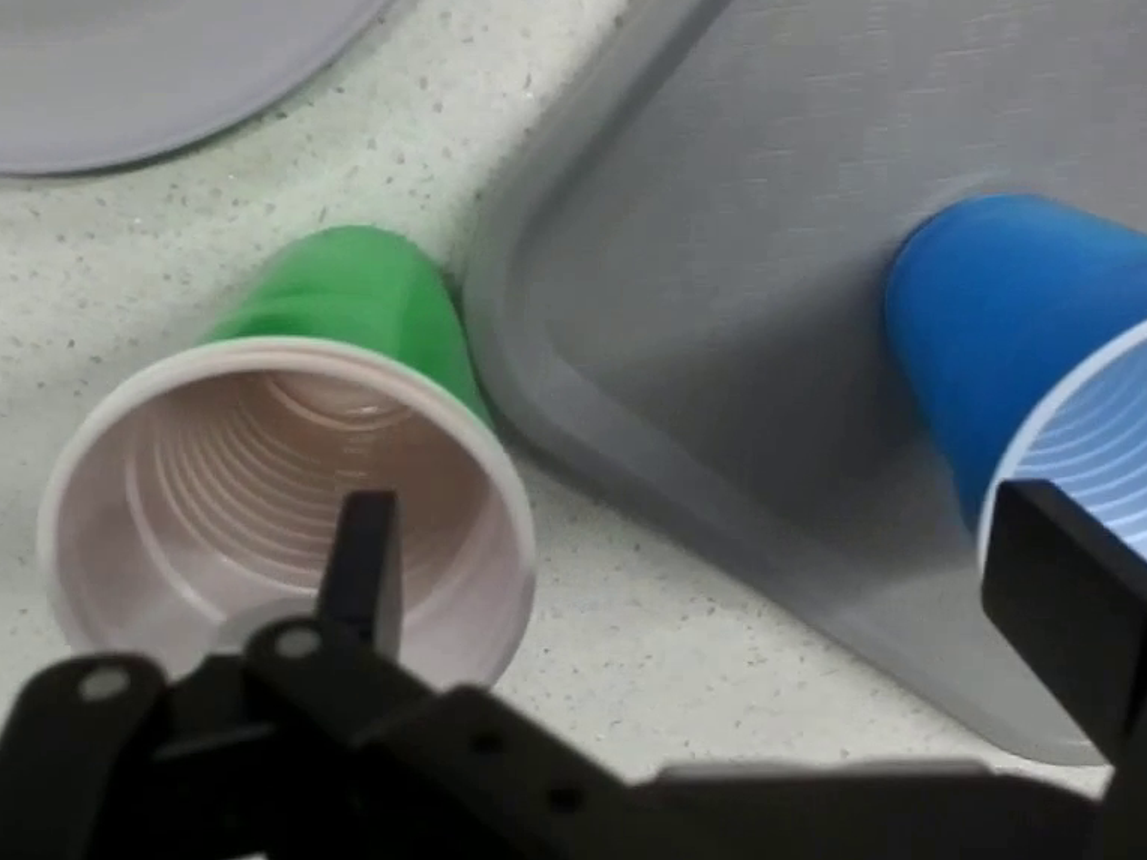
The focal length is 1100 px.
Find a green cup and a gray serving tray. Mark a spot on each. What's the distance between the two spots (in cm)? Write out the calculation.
Green cup: pixel (316, 407), depth ≈ 29.6 cm
Gray serving tray: pixel (1122, 44), depth ≈ 28.5 cm
Difference across the image ≈ 23.1 cm
Depth difference = 29.6 - 28.5 = 1.1 cm
Straight-line distance = √(difference across the image² + depth difference²) = √(23.1² + 1.1²) = 23.1 cm
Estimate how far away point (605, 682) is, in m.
0.386
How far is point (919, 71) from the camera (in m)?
0.289
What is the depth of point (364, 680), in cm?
10.8
